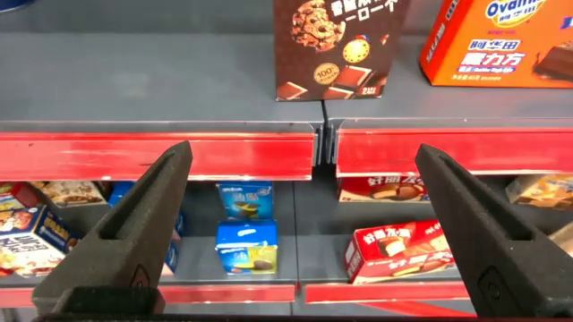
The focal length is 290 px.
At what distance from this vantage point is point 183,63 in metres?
0.276

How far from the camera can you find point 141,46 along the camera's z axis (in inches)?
11.61

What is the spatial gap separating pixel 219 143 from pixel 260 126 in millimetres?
33

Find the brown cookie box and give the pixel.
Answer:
(336, 45)

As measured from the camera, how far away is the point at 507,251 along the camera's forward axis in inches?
2.87

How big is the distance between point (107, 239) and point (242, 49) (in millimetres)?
249

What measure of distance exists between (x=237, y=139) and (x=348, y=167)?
8.9 cm

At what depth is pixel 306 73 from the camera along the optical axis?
0.712 feet

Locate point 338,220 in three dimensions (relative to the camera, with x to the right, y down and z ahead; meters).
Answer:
(0.105, 0.117, 0.569)

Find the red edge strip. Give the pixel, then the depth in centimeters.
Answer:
(107,156), 22.5 centimeters

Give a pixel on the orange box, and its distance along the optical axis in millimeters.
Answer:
(501, 40), 213 millimeters

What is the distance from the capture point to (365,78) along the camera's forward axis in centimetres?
22.1

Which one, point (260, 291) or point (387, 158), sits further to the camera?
point (260, 291)

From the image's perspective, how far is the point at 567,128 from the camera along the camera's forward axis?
216mm

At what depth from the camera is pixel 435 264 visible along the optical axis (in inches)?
18.65

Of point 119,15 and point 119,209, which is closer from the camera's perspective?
point 119,209

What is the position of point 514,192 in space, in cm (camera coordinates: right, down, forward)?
(46.1, 6.4, 58.1)

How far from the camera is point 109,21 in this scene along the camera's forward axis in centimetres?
32.5

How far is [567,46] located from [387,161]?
0.156 m
